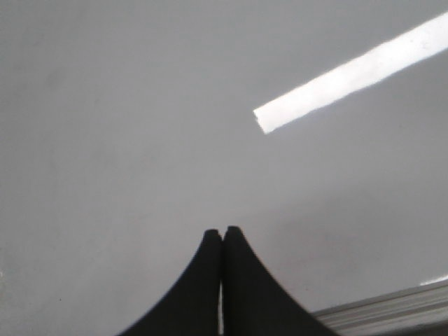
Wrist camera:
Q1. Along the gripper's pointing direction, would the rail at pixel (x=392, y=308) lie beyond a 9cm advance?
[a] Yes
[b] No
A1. b

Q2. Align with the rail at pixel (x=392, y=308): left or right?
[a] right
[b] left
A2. a

